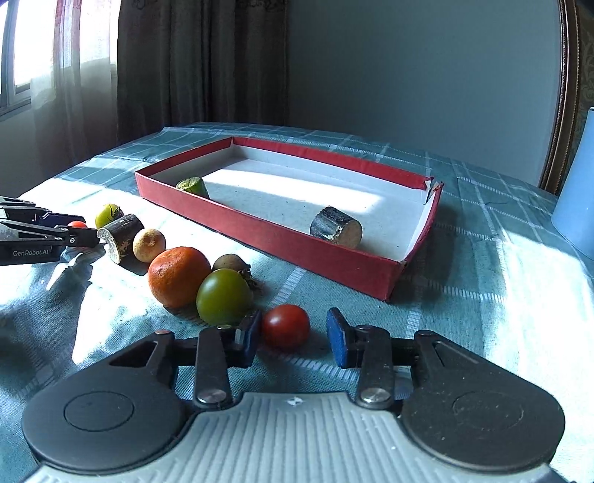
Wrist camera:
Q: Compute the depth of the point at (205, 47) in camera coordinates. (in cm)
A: 85.6 centimeters
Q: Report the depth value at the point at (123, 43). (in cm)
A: 61.3 centimeters
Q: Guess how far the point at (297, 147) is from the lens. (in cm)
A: 37.7 centimeters
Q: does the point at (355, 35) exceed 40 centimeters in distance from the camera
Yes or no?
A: Yes
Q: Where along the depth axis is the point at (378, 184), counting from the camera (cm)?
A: 33.3 centimeters
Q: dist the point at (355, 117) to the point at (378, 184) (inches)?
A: 37.4 inches
